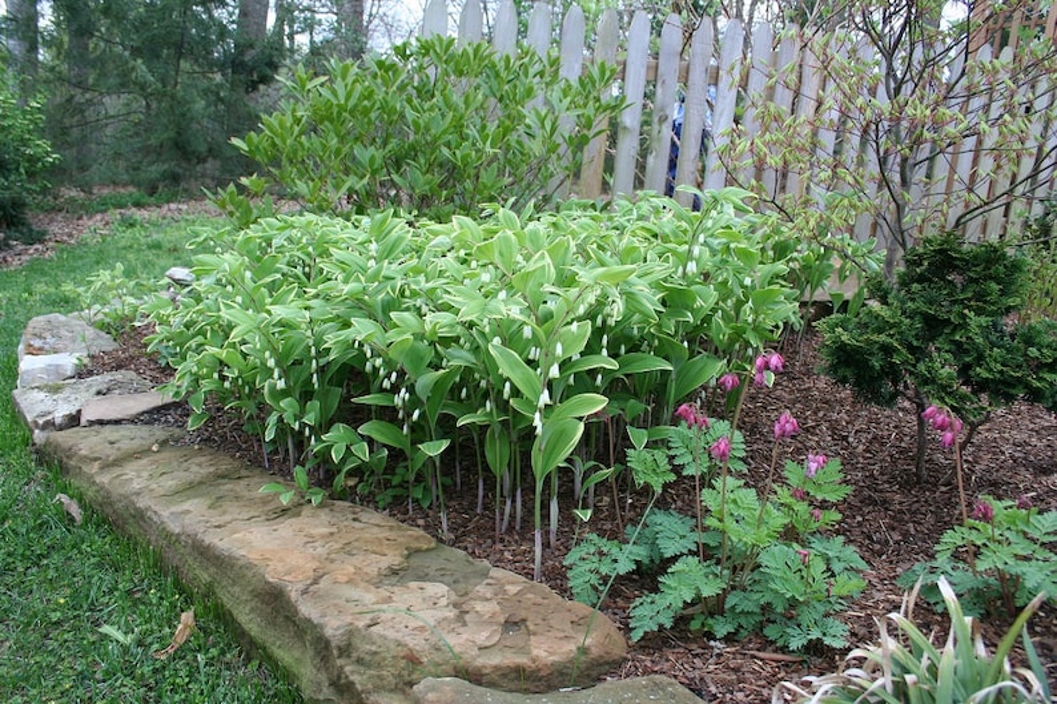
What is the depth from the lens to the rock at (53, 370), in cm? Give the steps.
Edge pixels: (18, 368), (82, 364)
Physical size across the view: about 34.7 cm
Size in pixels = sqrt((82 - 18)^2 + (368 - 364)^2) = 64 px
Focal length: about 810 px
Depth = focal length * physical size / size in pixels = 810 * 34.7 / 64 = 439.2 cm
